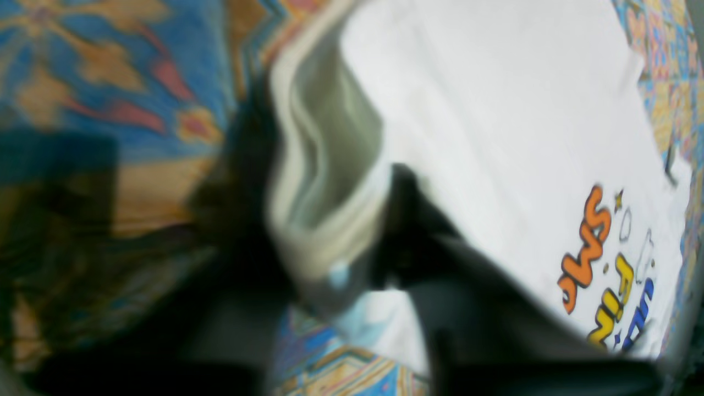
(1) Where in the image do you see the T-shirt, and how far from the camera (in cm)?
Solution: [495, 138], 15.4 centimeters
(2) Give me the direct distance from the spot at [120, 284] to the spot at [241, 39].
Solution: 8.1 centimeters
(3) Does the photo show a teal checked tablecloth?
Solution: No
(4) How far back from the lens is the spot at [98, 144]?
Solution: 7.9 centimeters
